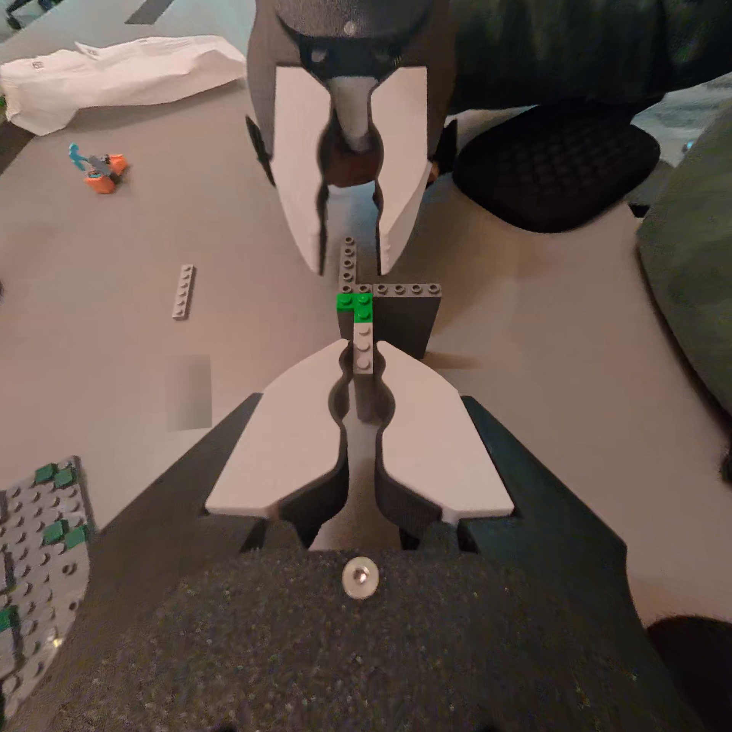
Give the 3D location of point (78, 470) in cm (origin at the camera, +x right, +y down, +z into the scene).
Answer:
(-15.4, 5.6, 16.5)

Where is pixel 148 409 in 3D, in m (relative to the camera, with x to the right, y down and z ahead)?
(-0.129, 0.026, 0.182)

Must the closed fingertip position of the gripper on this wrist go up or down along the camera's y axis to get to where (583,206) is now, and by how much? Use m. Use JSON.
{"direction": "up", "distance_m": 0.116}

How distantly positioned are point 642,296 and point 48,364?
0.403 metres

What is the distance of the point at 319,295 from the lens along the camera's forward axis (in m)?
0.221

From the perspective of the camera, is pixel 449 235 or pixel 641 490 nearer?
pixel 641 490

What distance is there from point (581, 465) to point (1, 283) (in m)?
0.407

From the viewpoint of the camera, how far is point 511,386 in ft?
0.616

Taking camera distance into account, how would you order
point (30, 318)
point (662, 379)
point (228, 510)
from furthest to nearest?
point (30, 318) → point (662, 379) → point (228, 510)

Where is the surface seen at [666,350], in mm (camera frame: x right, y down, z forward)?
(194, -10, 198)

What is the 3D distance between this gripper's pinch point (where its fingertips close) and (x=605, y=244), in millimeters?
230

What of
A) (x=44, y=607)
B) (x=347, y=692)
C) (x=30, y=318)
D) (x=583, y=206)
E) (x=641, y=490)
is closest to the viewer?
(x=347, y=692)

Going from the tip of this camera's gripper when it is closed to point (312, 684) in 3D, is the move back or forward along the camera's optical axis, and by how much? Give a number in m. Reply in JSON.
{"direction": "back", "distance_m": 0.105}

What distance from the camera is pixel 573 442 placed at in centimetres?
17.2

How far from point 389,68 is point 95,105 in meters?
0.351

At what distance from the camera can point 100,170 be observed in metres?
0.259

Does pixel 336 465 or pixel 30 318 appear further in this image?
pixel 30 318

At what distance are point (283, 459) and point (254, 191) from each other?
28.2 centimetres

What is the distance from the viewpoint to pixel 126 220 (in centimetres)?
25.9

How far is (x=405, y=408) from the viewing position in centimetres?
9.0

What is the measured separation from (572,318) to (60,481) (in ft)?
1.039

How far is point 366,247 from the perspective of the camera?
0.243m

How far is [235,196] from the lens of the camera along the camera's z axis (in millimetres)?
273

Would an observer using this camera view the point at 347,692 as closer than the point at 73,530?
Yes

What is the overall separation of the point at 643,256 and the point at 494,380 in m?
0.151

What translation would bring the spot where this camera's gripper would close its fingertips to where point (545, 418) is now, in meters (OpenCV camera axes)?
(0.105, 0.040, 0.035)

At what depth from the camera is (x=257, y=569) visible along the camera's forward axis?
0.049 m
